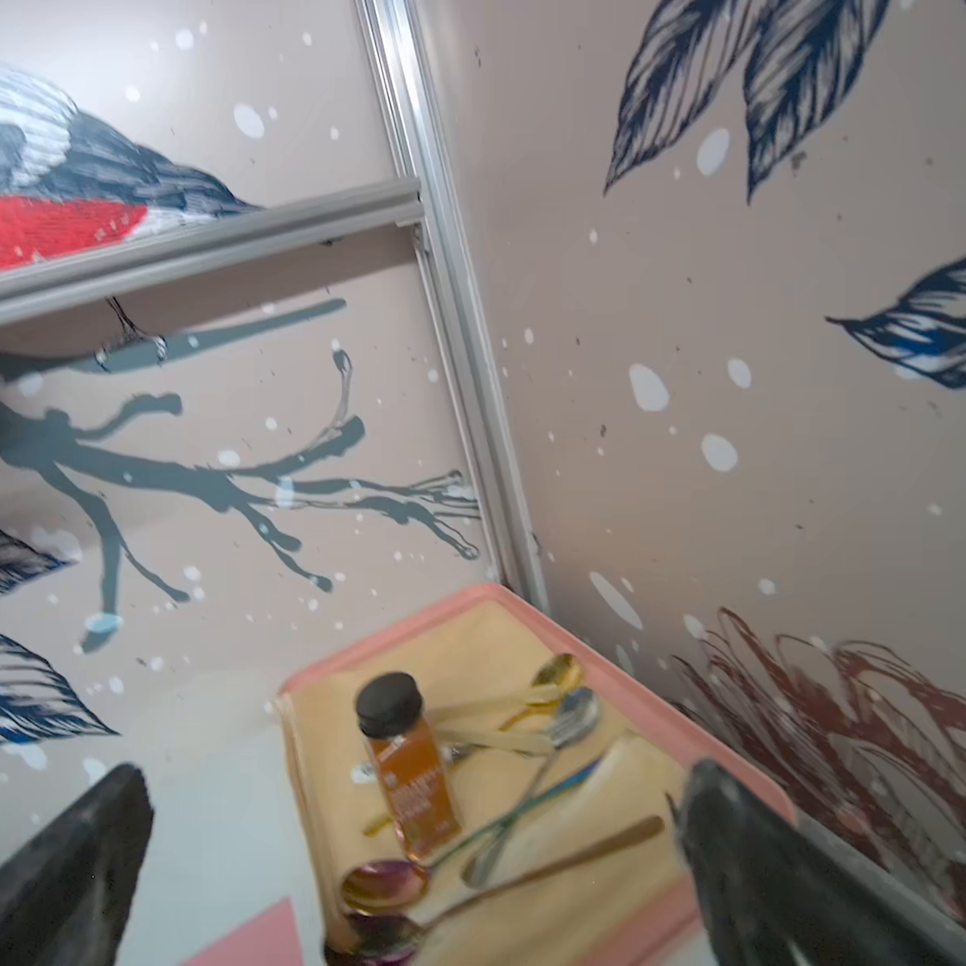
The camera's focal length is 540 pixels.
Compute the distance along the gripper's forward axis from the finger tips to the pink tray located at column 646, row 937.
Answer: 8.9 cm along the approach axis.
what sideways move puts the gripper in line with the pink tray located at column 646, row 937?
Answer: That's 12.0 cm to the right.
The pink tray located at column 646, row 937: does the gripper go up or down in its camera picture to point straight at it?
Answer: It's down.
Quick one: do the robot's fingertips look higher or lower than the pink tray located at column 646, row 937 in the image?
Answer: The robot's fingertips are higher in the image.
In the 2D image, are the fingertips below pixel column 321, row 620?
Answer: Yes.
